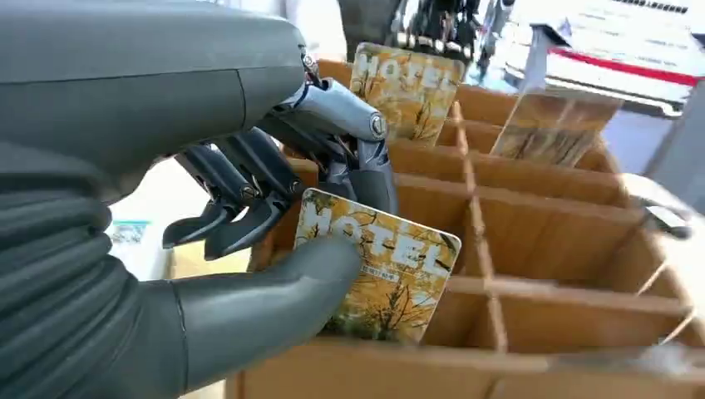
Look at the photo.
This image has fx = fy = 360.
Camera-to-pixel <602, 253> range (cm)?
20.1 centimeters.

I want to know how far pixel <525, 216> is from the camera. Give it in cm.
19.4 centimeters.

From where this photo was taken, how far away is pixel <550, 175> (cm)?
20.7 centimeters.

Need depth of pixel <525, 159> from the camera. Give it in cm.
21.0 centimeters.

